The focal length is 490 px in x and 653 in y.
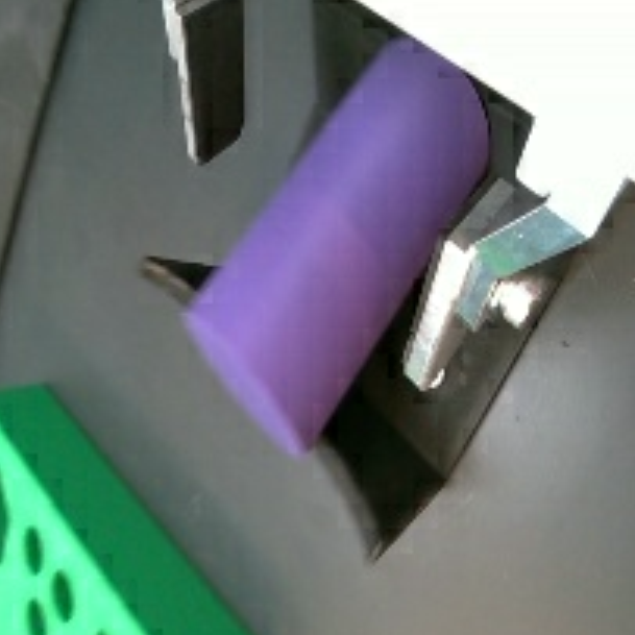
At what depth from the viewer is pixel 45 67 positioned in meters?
0.328

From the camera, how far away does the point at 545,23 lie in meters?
0.066

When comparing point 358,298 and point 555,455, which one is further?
point 555,455

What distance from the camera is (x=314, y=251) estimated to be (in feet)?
0.455

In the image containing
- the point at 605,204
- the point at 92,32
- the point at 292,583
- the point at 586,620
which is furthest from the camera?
the point at 92,32

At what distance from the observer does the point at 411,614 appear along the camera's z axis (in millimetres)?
213

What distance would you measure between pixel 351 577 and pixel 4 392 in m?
0.253

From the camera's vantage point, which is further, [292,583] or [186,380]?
[186,380]

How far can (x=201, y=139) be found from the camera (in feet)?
0.546

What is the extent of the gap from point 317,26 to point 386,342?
4.03 inches

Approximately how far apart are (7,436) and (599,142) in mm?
325

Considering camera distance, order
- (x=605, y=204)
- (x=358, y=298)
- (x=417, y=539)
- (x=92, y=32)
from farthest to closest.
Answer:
(x=92, y=32) → (x=417, y=539) → (x=358, y=298) → (x=605, y=204)

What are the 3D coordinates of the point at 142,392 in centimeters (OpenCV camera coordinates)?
(-10.8, 3.5, 29.4)

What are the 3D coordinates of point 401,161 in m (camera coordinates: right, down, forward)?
(0.025, -0.035, 0.150)

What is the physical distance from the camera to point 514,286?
180 millimetres

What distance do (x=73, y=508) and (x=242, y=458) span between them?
10.3cm

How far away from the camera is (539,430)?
190 millimetres

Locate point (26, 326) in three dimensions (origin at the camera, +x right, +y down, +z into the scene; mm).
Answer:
(-222, 5, 356)

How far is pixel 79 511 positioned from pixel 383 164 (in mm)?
227

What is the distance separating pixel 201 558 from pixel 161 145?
0.182 metres

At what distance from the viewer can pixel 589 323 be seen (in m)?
0.182

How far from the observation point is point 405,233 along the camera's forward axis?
0.494 ft

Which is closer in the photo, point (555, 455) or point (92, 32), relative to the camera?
point (555, 455)
